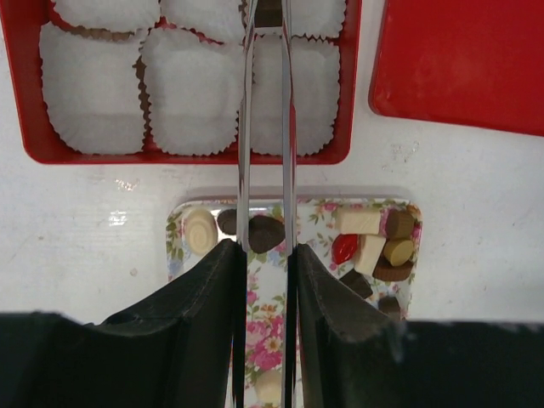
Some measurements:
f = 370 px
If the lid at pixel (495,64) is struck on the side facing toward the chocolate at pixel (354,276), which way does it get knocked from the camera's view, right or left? right
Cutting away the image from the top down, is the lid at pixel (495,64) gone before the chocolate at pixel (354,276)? yes
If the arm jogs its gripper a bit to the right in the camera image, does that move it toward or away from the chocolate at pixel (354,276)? toward
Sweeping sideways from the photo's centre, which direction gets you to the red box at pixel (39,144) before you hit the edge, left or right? left
